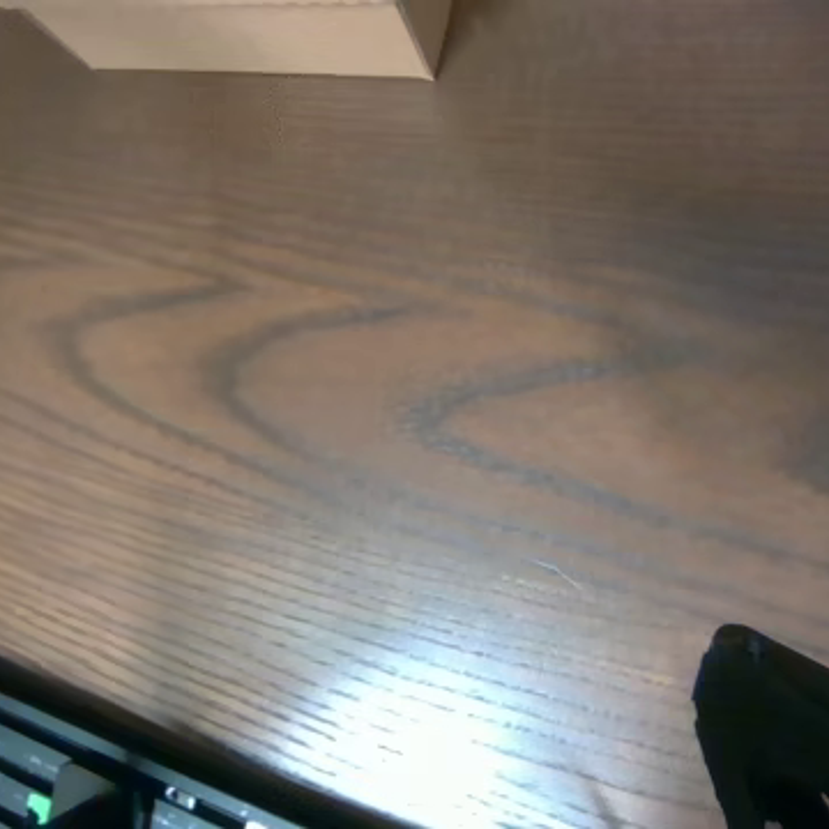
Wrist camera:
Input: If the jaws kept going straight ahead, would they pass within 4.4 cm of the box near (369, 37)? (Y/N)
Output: N.
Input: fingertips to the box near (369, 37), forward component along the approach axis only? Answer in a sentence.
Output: The axial distance from the jaws to the box near (369, 37) is 26.4 cm.
